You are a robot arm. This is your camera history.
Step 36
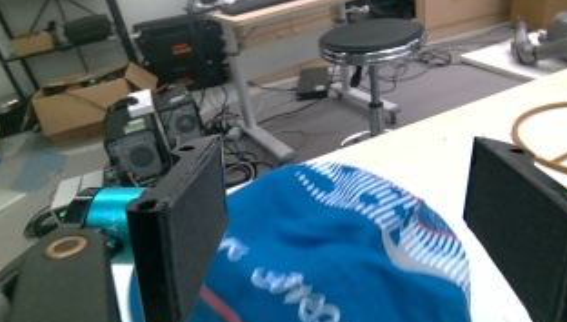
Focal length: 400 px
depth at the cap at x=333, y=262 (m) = 0.17
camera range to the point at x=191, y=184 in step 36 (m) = 0.08
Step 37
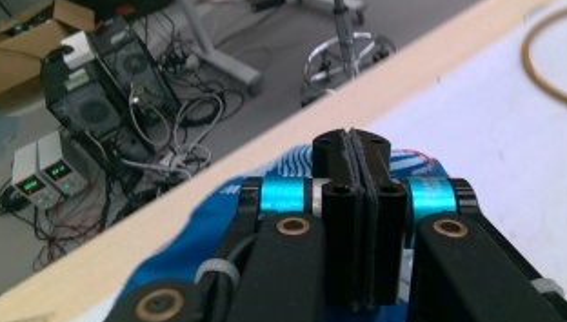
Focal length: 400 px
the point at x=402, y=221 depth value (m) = 0.08
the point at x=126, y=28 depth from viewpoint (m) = 1.48
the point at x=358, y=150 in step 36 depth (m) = 0.46
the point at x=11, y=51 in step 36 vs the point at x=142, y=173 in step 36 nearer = point at x=142, y=173 in step 36
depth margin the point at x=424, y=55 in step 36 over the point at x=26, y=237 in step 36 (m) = 0.97
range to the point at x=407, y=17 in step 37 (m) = 1.59
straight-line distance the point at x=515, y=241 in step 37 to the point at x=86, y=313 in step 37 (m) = 0.28
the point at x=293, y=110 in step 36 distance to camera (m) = 2.17
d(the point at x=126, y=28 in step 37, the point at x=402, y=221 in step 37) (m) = 1.60
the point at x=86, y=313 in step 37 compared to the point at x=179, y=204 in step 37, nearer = point at x=86, y=313 in step 37
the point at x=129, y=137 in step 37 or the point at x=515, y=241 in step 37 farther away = point at x=129, y=137 in step 37
